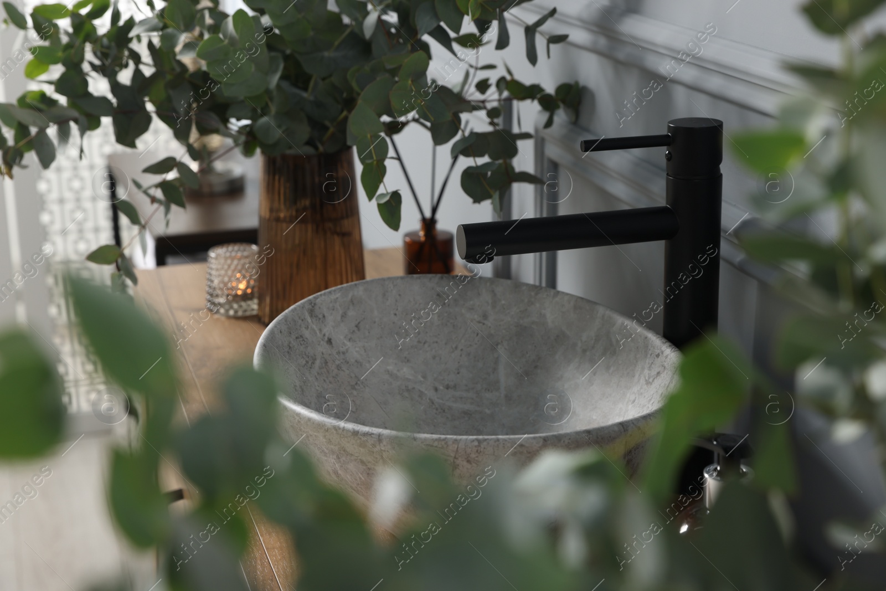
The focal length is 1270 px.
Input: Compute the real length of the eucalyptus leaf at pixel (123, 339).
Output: 2.2in.
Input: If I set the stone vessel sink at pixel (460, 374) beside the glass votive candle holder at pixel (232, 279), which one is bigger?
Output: The stone vessel sink.
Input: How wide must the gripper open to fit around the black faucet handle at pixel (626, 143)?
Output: 0.4in.
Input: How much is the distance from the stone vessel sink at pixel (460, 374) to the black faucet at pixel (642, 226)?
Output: 9.8in.
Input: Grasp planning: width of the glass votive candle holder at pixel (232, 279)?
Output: 2.3in.
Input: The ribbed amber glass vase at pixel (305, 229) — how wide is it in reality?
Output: 4.4in.
